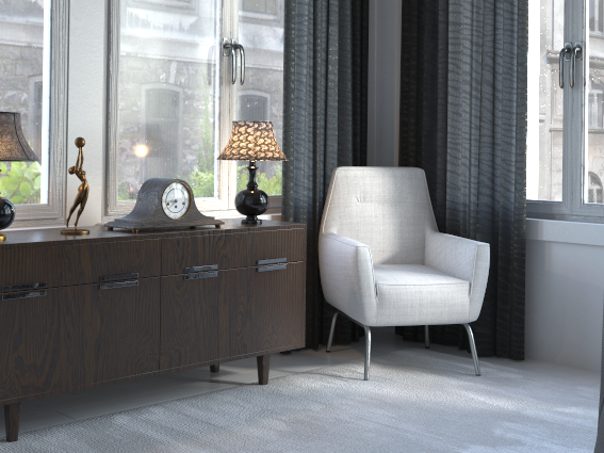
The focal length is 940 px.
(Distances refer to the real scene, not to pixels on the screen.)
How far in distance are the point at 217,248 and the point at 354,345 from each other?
49.0 inches

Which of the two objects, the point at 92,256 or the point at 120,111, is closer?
the point at 92,256

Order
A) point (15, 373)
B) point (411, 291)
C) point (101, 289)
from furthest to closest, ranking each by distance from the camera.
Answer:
point (411, 291)
point (101, 289)
point (15, 373)

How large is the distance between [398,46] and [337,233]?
106cm

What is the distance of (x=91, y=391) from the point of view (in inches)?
139

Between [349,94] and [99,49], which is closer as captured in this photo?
[99,49]

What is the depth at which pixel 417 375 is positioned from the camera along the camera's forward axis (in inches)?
152

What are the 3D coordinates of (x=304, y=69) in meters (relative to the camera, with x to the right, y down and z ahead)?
(0.01, -0.69, 4.13)

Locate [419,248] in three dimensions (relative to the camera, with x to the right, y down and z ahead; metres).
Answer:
(0.53, 0.10, 4.31)

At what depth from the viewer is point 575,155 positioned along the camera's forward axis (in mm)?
4035

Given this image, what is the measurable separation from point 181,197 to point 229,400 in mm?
743

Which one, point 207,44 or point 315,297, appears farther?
point 315,297

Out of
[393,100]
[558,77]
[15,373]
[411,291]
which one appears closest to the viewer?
[15,373]

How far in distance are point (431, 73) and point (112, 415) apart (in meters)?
2.16

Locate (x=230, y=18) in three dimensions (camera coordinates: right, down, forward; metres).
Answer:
(-0.31, -0.89, 3.99)

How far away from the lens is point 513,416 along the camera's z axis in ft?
10.9

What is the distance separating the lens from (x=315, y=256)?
4.24m

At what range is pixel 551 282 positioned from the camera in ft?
13.5

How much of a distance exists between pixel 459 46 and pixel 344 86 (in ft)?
1.83

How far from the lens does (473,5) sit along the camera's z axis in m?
4.15

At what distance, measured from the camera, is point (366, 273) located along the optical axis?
3.73m

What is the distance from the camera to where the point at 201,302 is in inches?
133

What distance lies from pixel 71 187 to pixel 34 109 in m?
0.32
